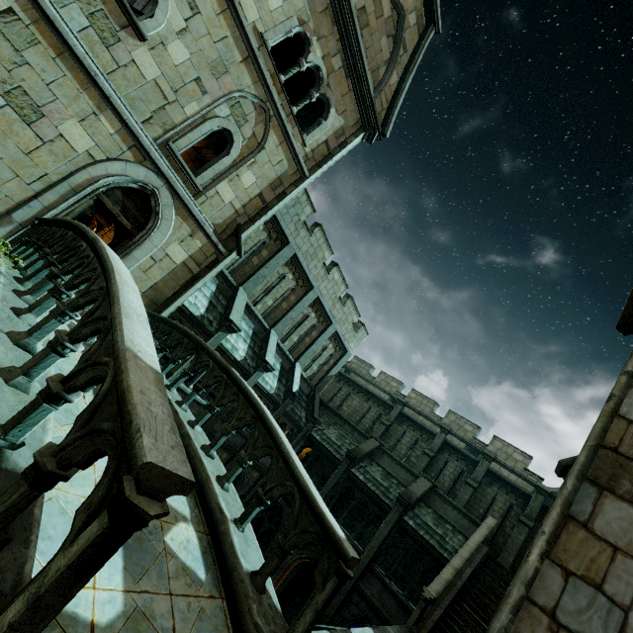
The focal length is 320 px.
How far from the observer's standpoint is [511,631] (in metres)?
2.53

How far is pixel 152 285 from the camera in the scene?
32.5 ft

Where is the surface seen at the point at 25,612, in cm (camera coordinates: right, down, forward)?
(-116, 118, 126)

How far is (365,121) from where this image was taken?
1330 cm

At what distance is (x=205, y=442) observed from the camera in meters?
5.60

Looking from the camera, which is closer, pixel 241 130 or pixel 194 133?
pixel 194 133

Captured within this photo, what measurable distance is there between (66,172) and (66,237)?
148 inches

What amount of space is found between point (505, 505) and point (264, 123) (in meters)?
22.3

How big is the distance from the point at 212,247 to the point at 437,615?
14503 millimetres

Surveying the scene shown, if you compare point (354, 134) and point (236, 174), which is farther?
point (354, 134)

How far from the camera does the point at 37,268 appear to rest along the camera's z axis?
16.7ft

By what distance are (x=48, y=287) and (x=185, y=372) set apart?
3060mm

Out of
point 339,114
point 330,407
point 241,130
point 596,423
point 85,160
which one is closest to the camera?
point 596,423

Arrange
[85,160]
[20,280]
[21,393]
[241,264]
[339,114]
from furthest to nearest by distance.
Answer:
[241,264] → [339,114] → [85,160] → [20,280] → [21,393]

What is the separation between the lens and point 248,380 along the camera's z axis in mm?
15336

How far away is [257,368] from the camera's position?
15.6m

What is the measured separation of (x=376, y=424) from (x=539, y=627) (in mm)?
21931

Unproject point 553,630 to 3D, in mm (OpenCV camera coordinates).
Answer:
(1840, 2440, 2459)

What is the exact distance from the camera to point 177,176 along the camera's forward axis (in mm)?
9445

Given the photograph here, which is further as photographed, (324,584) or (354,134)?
(354,134)

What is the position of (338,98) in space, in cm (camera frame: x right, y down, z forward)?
(86, -845, 1226)

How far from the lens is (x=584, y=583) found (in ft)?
8.41

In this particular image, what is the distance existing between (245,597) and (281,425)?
23.7 m
